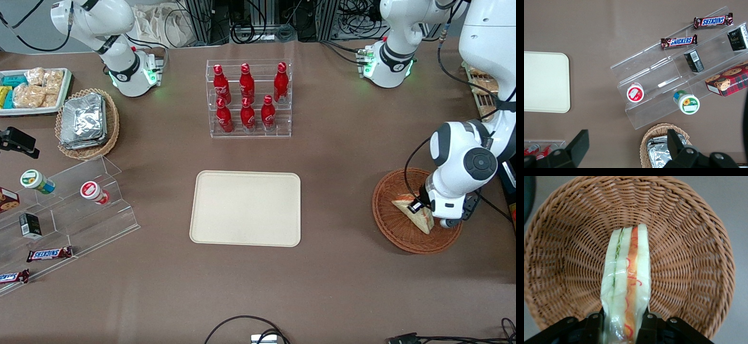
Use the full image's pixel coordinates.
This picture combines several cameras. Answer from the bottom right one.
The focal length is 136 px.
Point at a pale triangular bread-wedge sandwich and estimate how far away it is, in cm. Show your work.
Position in the image: (626, 285)
Endpoints: (601, 283), (650, 283)
Apparent span = 650 − 601 = 49 px
Real span ≈ 4.9 cm
Depth = focal length × real span ÷ apparent span = 136 × 4.9 ÷ 49 = 13.6 cm
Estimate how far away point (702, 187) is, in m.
0.209
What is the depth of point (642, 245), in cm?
15.3
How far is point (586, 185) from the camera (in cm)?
16.5
